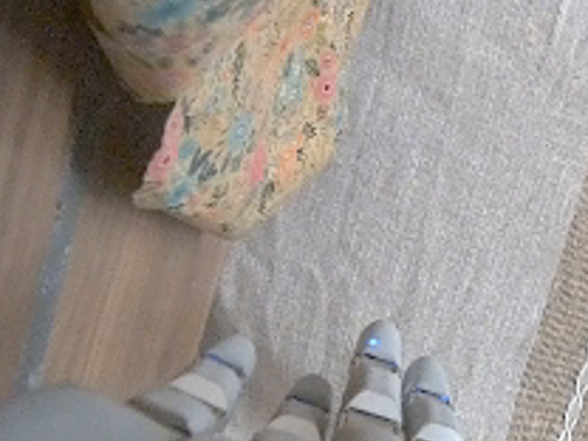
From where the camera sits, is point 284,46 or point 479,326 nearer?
point 284,46

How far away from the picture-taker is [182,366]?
0.514 m

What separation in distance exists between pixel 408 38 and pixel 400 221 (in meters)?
0.129

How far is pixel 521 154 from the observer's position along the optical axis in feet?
1.592

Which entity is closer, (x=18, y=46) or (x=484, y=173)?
(x=18, y=46)

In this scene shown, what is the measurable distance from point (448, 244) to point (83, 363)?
27.8cm

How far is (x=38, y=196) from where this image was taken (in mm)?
254

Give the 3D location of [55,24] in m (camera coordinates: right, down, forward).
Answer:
(-0.068, -0.053, 0.233)

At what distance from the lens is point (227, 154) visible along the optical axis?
304 mm

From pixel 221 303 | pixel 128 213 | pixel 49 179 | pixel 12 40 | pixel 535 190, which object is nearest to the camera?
pixel 12 40

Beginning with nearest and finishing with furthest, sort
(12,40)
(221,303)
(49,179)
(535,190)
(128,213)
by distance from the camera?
1. (12,40)
2. (49,179)
3. (128,213)
4. (535,190)
5. (221,303)

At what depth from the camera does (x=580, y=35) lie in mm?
472

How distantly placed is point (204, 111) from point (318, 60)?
0.450 ft

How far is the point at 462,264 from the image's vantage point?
0.497m

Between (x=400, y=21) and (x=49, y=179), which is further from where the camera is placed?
(x=400, y=21)

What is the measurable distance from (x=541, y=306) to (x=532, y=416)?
90 mm

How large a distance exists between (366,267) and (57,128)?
29.8cm

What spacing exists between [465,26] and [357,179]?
0.445 feet

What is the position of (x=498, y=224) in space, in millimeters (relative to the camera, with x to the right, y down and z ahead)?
(165, 1, 491)

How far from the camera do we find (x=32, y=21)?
0.222m

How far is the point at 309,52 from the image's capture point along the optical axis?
0.373m

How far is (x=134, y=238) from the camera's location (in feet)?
1.139

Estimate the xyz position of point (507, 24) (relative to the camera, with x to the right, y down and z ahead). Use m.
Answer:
(0.165, -0.140, 0.483)
